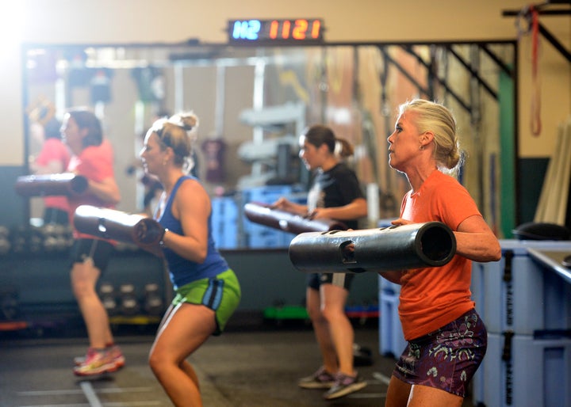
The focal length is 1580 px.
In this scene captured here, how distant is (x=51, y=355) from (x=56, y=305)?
184cm

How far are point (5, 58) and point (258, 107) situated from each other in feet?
17.9

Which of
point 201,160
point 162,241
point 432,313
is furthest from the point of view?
point 201,160

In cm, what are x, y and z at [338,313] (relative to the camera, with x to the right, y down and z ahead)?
(28, 58, 830)

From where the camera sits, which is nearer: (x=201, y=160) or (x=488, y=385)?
(x=488, y=385)

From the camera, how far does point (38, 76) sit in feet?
46.0

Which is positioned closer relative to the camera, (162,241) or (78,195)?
(162,241)

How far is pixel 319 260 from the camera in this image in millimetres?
4318

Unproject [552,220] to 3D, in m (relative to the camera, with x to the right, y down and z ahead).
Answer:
(2.02, 0.13, 12.00)

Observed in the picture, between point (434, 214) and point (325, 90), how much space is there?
13540mm

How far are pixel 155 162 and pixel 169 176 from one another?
8cm

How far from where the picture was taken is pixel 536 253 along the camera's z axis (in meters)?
6.90

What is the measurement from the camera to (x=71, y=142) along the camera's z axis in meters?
9.49

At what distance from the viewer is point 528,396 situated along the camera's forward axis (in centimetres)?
707

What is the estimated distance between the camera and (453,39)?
13.0 m

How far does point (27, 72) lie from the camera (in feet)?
42.3

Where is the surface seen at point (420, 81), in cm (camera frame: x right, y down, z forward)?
(145, -131, 1700)

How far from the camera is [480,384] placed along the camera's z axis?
25.5ft

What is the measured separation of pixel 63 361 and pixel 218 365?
1.09m

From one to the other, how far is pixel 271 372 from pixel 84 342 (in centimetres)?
270

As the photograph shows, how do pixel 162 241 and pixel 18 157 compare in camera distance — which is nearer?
pixel 162 241

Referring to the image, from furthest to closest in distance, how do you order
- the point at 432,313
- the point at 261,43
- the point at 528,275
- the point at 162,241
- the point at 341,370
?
1. the point at 261,43
2. the point at 341,370
3. the point at 528,275
4. the point at 162,241
5. the point at 432,313

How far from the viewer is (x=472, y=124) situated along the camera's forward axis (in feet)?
50.2
